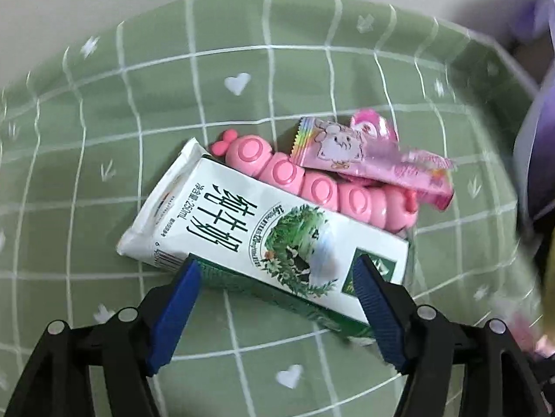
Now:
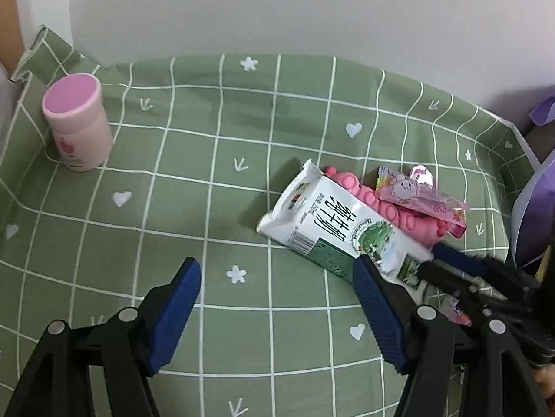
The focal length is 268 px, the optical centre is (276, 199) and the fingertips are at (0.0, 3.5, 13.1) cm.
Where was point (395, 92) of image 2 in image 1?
[296, 16]
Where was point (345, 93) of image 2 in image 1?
[214, 39]
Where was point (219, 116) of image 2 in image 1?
[82, 119]
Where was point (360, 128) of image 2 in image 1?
[247, 80]
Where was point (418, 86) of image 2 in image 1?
[331, 1]
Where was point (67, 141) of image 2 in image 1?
out of view
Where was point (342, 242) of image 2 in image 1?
[233, 252]
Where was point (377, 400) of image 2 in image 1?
out of view
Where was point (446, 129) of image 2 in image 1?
[396, 58]
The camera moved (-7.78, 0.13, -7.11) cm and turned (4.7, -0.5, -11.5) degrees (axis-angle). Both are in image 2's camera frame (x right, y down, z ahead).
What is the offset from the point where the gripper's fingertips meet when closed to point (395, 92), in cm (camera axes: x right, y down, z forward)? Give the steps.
In image 1: (296, 16)
Lens distortion: too large to triangulate
Estimated depth ≈ 22.8 cm
Right of the camera ≈ 11.6 cm
Down from the camera ≈ -10.4 cm
From the fingertips = (right, down, depth) - fingertips = (11.6, -10.4, 22.8) - (0.0, 3.5, 13.1) = (11.6, -13.9, 9.7) cm
If I closed now, would that point be between the fingertips? no
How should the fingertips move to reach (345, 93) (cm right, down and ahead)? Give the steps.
In image 1: (214, 39)
Lens distortion: too large to triangulate
Estimated depth ≈ 22.2 cm
Right of the camera ≈ 6.2 cm
Down from the camera ≈ -9.5 cm
From the fingertips = (right, down, depth) - fingertips = (6.2, -9.5, 22.2) - (0.0, 3.5, 13.1) = (6.2, -13.0, 9.1) cm
If I closed now, would that point be between the fingertips? no
